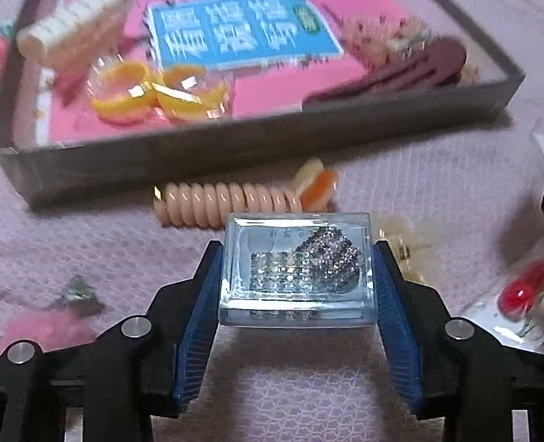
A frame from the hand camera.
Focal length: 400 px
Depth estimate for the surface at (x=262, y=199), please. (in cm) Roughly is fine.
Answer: 17
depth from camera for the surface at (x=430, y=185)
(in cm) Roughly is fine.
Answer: 20
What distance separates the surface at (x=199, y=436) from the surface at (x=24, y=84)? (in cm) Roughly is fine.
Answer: 19
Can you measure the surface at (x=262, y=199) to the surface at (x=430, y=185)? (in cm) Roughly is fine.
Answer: 9
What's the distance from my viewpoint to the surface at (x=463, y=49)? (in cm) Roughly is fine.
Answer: 20
